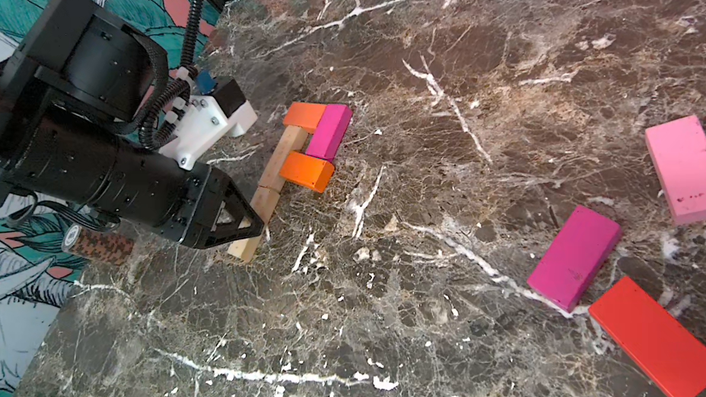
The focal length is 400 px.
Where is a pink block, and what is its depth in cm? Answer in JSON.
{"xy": [579, 250], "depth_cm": 25.4}
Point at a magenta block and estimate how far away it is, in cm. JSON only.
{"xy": [337, 114], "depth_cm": 42.8}
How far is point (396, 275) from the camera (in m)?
0.329
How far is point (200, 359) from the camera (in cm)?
39.9
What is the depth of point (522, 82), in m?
0.346
